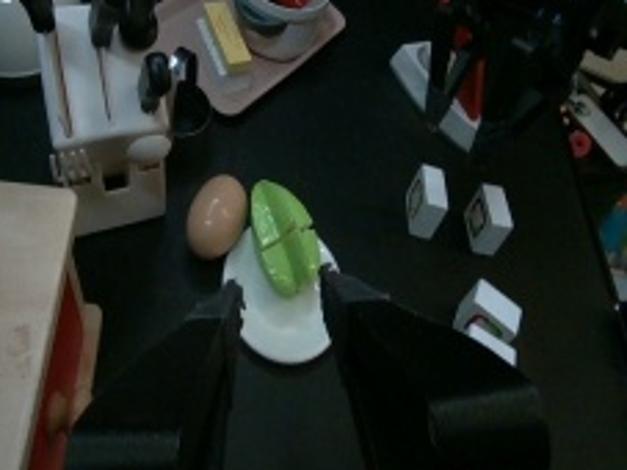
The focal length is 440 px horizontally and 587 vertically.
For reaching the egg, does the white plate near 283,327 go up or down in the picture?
Up
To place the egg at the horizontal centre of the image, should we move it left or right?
Right
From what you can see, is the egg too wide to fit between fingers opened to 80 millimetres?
No
